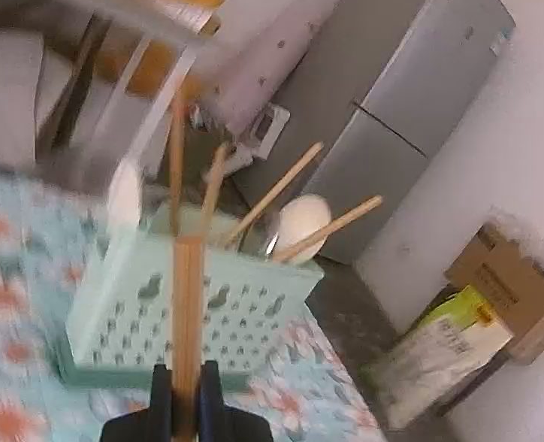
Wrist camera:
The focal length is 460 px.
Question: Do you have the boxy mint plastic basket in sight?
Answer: Yes

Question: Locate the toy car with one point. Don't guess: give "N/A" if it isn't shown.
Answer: N/A

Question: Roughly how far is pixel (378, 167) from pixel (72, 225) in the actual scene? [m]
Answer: 1.84

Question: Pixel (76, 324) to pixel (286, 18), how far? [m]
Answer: 2.15

